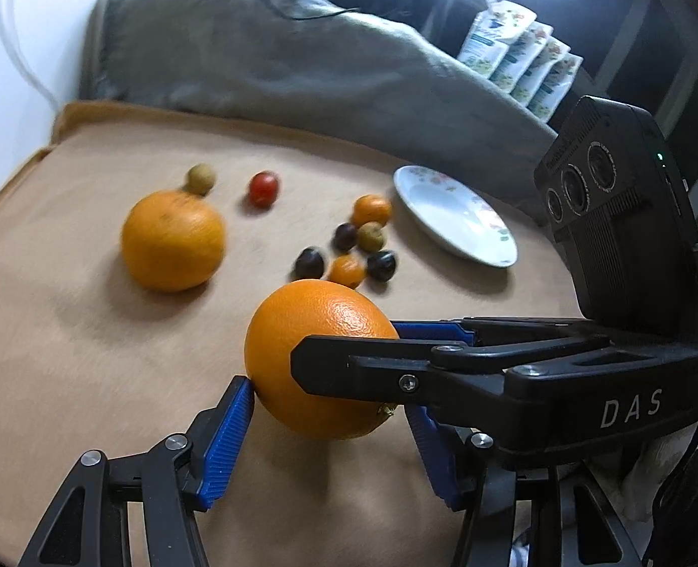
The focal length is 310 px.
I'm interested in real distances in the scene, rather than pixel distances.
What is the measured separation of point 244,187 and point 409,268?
17.5 cm

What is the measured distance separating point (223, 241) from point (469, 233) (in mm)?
309

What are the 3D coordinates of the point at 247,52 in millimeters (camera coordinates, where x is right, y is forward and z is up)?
(-109, 267, 267)

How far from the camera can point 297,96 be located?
0.31m

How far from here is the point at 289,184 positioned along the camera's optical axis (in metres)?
0.30

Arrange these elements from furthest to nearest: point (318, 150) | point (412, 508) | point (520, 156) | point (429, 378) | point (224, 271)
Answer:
point (520, 156) > point (318, 150) > point (224, 271) > point (412, 508) > point (429, 378)

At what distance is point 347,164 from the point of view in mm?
374

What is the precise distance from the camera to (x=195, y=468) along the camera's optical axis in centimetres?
6.2

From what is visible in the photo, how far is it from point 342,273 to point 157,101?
12.96 inches

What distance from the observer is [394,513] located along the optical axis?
13.7cm

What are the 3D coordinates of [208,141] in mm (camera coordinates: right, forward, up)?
(-158, 304, 167)

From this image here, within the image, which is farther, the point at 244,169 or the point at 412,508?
the point at 244,169

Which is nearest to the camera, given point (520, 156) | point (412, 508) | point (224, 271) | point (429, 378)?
point (429, 378)

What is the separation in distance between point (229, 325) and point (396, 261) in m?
0.14

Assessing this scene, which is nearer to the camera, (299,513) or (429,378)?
(429,378)

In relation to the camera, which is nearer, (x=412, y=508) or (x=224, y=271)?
(x=412, y=508)

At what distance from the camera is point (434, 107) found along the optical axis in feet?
1.17

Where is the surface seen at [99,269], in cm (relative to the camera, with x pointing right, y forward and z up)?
(-16.9, 16.1, 1.2)

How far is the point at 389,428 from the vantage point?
17.3 centimetres

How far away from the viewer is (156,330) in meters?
0.16

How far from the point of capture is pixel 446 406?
0.221ft

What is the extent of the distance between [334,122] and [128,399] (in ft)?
1.19

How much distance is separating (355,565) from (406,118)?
44.8cm
